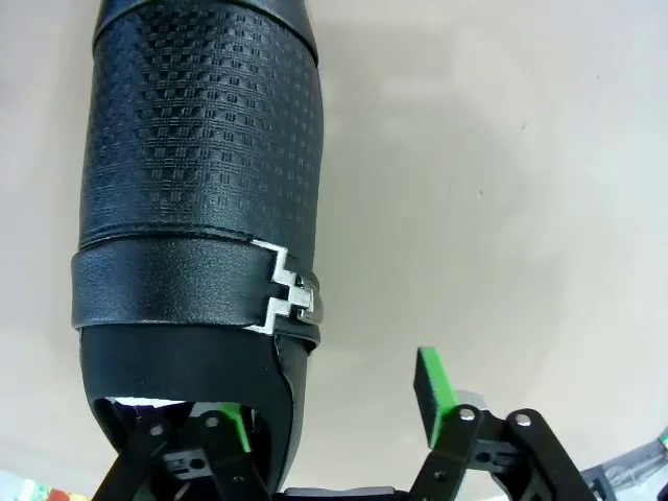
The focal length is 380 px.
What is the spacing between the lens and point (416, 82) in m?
0.150

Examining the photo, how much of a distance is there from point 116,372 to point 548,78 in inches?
8.24

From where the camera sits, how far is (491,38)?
14.2 cm

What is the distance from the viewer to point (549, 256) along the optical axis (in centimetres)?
19.2

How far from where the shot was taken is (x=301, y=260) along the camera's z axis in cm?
11.3

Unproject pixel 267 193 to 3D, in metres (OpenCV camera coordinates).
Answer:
(-0.018, -0.018, 0.103)

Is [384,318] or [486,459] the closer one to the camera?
[486,459]

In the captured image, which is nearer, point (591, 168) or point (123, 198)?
point (123, 198)

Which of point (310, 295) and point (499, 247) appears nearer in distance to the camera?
point (310, 295)

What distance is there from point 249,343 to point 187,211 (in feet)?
0.122

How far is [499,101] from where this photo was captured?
0.155 m

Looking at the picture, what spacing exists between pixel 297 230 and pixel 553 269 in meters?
0.163

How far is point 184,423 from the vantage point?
0.096 meters

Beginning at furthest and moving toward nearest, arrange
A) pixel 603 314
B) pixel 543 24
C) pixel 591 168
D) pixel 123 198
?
pixel 603 314
pixel 591 168
pixel 543 24
pixel 123 198

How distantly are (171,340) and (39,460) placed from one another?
1.103 ft

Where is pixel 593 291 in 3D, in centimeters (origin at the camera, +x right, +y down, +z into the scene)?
(17.0, 2.3, 20.7)

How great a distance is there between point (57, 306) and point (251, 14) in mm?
187

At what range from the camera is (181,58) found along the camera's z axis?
9.1cm

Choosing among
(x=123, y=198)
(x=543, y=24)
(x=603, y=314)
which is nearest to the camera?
(x=123, y=198)

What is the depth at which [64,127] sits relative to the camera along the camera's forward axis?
140mm

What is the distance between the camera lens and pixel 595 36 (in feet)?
0.462

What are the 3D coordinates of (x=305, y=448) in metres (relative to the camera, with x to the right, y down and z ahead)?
(-0.019, 0.131, 0.239)

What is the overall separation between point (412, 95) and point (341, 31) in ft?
0.135
